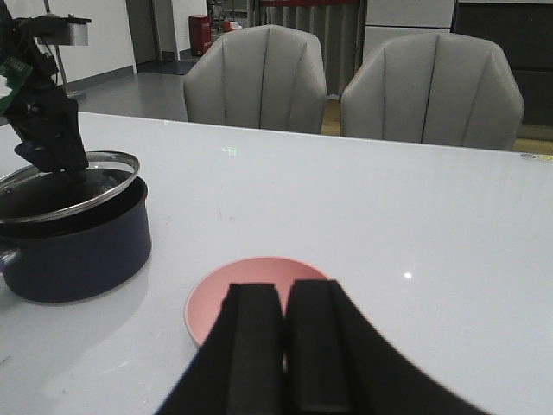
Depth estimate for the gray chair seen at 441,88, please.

approximately 48 in

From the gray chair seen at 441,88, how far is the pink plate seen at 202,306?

approximately 43 in

